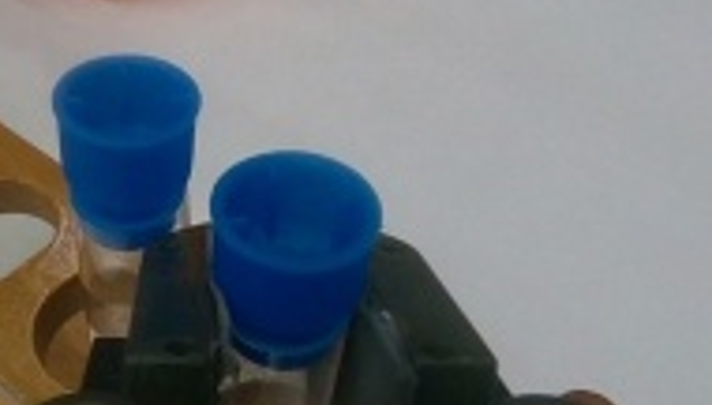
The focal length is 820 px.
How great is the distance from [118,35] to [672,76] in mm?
193

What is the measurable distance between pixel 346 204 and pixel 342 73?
0.218 meters

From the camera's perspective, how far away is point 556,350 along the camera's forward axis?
0.222 metres

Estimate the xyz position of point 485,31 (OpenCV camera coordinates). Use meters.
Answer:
(0.044, -0.061, 0.312)

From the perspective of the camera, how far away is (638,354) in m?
0.224

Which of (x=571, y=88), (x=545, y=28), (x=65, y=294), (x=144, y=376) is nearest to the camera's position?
(x=144, y=376)

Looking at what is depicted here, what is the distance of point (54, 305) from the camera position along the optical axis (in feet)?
0.389

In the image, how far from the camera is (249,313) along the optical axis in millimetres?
79

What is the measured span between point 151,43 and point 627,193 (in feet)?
0.550

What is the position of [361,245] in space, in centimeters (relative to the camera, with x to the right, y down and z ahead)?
(0.0, 0.4, 7.6)

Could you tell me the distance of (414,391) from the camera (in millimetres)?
76

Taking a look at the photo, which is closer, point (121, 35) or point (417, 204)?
point (417, 204)

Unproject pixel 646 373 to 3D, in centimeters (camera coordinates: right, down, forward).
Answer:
(7.1, 4.3, 22.0)

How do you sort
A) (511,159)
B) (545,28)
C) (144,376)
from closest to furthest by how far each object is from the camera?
(144,376), (511,159), (545,28)

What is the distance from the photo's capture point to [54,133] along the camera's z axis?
0.859 ft

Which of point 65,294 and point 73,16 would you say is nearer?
point 65,294

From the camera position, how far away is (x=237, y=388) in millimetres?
86

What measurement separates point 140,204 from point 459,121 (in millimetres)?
209

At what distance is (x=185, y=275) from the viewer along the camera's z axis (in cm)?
8.6

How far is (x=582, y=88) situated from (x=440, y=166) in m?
0.063

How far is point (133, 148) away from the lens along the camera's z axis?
0.237 feet

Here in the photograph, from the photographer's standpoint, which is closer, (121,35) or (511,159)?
(511,159)
